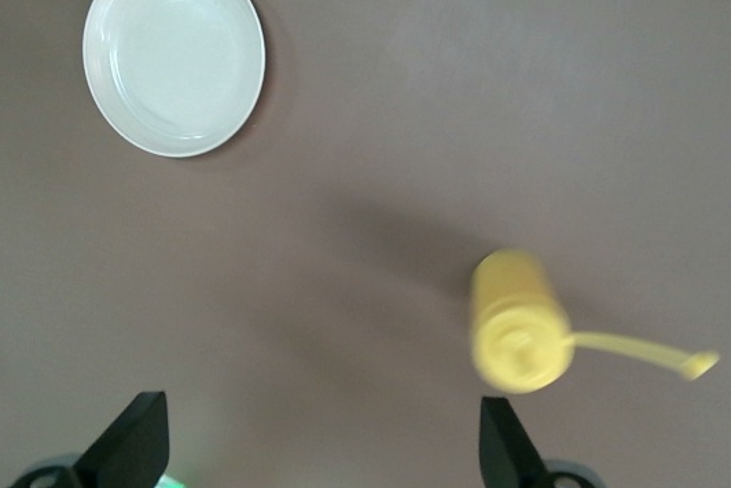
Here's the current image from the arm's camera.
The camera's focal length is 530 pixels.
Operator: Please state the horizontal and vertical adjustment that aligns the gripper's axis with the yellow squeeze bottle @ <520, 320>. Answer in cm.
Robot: 11.8 centimetres right, 3.4 centimetres down.
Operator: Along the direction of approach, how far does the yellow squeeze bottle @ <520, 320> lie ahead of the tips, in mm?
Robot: 190 millimetres.
